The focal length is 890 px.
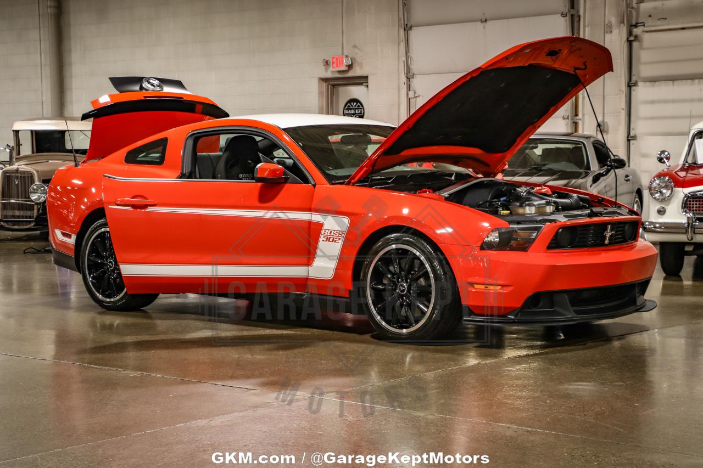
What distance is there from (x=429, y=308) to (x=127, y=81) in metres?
3.81

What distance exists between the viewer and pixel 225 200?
19.6 feet

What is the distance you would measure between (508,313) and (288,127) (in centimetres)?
210

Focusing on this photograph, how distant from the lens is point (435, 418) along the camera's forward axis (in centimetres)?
383

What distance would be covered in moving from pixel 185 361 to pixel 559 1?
11.6m

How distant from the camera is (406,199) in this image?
542 centimetres

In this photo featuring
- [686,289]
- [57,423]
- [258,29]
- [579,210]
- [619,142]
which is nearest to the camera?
[57,423]

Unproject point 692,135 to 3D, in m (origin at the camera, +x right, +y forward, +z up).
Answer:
(3.63, 9.44, 1.05)

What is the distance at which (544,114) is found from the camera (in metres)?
6.46

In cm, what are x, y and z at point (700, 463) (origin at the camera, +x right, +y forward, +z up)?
(127, 323, -84)

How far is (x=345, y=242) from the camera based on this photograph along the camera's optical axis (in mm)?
5629

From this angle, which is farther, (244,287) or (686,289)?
(686,289)

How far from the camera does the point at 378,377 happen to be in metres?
4.63

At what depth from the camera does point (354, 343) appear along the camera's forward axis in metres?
5.56

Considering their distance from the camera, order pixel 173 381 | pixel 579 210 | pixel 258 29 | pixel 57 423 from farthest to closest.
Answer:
pixel 258 29 > pixel 579 210 > pixel 173 381 > pixel 57 423

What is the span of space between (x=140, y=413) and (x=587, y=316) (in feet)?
8.80

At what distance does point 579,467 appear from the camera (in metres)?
3.19

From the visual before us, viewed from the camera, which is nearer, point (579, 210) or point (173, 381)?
point (173, 381)

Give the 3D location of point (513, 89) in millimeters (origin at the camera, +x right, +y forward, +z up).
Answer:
(1099, 6008, 982)

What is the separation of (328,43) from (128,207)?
11.4 metres

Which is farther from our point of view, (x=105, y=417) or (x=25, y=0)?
(x=25, y=0)

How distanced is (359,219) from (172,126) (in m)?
2.76

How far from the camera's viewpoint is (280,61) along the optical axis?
17656 mm
